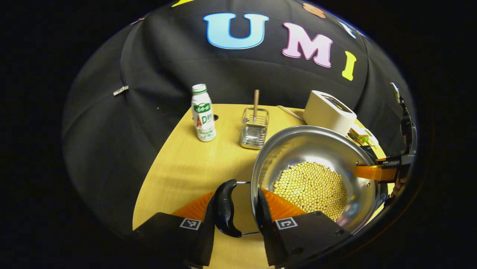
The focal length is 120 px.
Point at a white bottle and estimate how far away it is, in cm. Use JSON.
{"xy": [203, 113], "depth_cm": 30.7}
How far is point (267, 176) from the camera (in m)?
0.184
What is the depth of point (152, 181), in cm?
23.2
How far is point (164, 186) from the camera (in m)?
0.230
